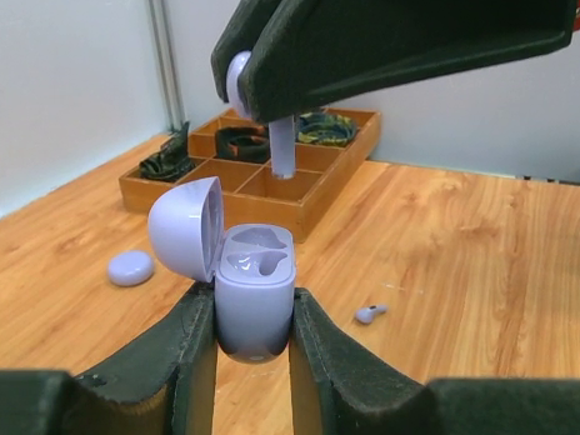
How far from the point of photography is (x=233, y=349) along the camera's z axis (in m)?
0.121

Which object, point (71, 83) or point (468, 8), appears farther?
point (71, 83)

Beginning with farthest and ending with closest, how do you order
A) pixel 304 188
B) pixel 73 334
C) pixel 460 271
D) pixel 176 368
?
pixel 304 188, pixel 460 271, pixel 73 334, pixel 176 368

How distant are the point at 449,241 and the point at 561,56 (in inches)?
13.04

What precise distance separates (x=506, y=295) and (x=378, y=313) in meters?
0.123

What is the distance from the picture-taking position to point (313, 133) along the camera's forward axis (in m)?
0.721

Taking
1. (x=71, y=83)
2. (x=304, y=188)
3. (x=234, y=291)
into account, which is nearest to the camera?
(x=234, y=291)

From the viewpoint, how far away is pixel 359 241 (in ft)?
1.833

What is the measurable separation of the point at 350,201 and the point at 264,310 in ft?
1.764

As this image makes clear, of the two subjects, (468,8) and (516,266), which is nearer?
(468,8)

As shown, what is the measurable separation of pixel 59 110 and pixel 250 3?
2.408 ft

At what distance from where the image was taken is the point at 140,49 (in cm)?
88.7

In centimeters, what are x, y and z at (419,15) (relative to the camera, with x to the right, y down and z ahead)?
(2.9, -4.6, 11.4)

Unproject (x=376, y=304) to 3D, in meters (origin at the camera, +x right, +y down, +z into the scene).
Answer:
(0.080, 0.081, 0.460)

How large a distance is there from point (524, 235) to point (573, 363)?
193mm

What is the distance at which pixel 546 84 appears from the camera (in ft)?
2.294

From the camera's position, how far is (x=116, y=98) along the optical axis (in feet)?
2.807

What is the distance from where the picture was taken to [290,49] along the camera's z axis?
0.105 m

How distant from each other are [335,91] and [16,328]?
17.95 inches

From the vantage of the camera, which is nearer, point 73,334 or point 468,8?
point 468,8

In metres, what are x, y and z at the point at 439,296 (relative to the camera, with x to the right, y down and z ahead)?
(0.139, 0.075, 0.466)

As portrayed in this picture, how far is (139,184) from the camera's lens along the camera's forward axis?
2.033 feet

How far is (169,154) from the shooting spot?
0.631 m
